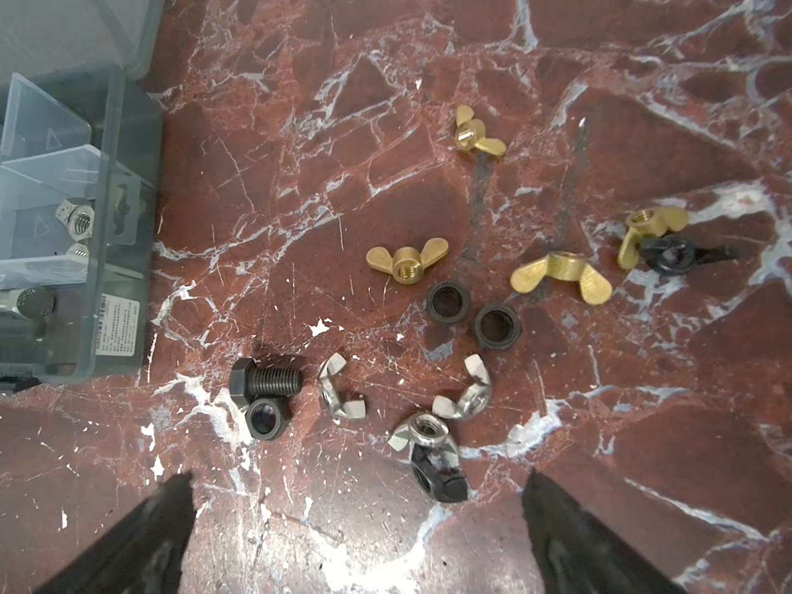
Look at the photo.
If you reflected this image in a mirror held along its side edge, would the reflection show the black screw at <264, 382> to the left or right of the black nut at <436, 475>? right
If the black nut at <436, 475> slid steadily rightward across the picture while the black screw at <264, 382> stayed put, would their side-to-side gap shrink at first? no
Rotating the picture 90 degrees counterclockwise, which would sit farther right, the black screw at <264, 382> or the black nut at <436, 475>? the black nut
